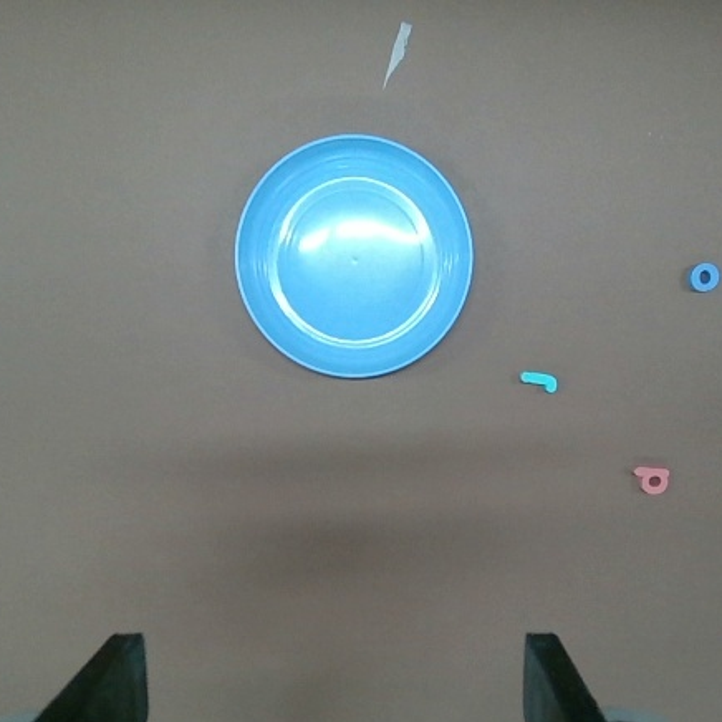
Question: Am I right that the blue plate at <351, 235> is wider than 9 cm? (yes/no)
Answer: yes

